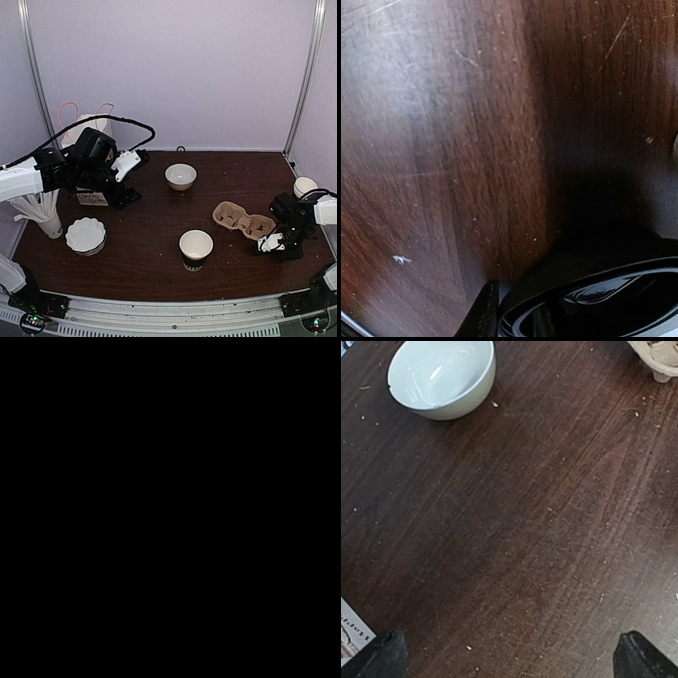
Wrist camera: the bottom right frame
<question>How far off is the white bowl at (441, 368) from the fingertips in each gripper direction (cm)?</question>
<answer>8.1 centimetres left, 5.0 centimetres up and 32.2 centimetres forward to get there.</answer>
